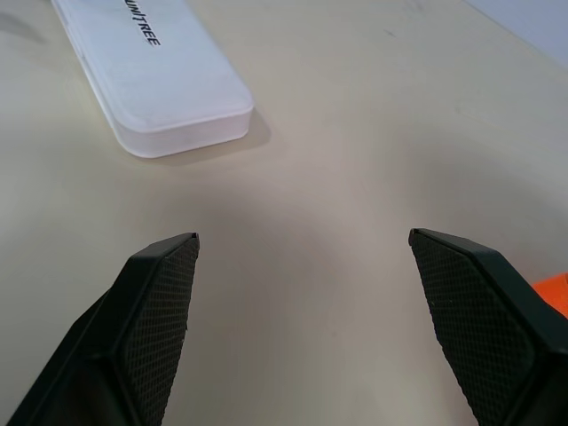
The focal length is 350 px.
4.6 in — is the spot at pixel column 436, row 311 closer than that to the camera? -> yes
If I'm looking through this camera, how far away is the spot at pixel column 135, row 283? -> The spot at pixel column 135, row 283 is at a depth of 66 mm.
